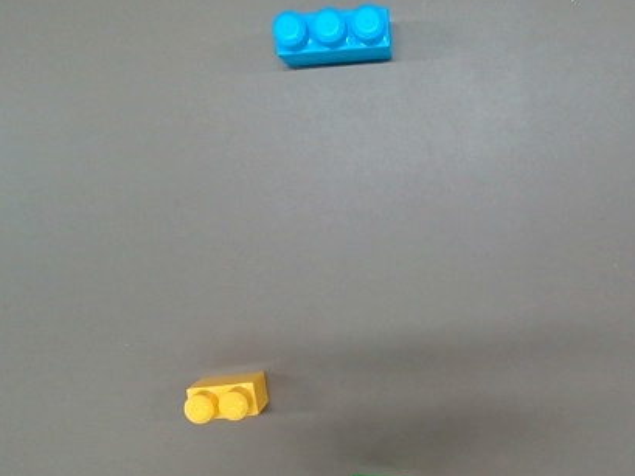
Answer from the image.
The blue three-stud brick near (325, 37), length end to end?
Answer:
9 cm
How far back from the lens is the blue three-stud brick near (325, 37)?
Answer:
48 cm
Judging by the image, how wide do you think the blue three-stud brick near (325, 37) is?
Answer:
5 cm
